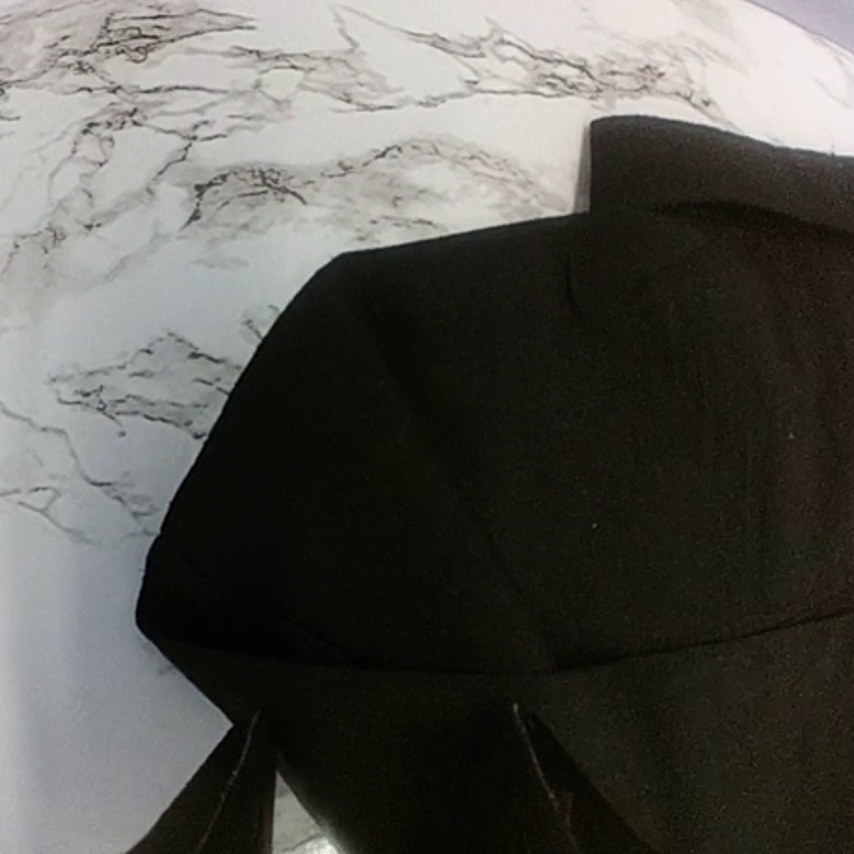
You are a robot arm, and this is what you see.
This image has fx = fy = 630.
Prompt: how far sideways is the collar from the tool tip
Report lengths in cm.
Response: Estimate: 6.7 cm right.

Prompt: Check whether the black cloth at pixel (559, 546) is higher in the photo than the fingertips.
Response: Yes.

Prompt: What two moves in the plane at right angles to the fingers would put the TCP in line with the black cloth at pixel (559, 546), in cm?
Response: Shift 3.4 cm right and 1.4 cm up.

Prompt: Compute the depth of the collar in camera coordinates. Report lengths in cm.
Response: It's 13.8 cm away.

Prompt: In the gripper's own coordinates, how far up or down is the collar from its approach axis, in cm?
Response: About 8.8 cm up.

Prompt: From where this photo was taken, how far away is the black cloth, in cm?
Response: 12.0 cm.

